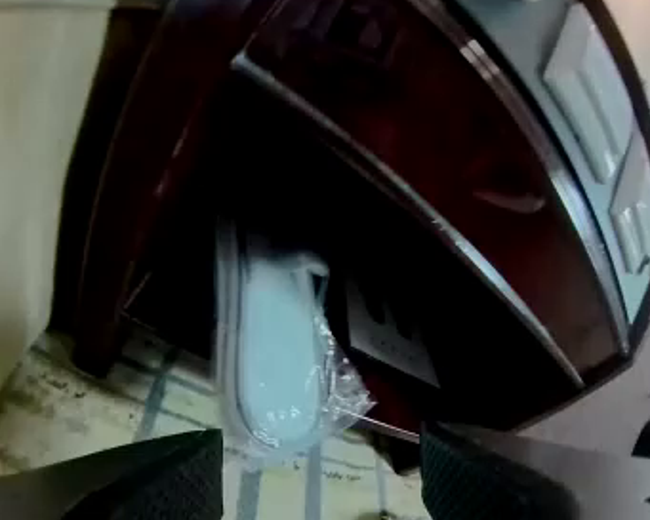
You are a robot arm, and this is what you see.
the wrapped slipper near <273, 345> z distance from camera: 7.6 inches
point-to-point distance the spot at pixel <565, 227>–the wrapped slipper near <273, 345>: 8.0 inches
range to the spot at pixel <399, 505>: 13.4 inches
the spot at pixel <517, 54> compared to the spot at pixel <193, 389>, nearer: The spot at pixel <517, 54>
distance from camera to the spot at pixel <559, 425>: 18.6 inches
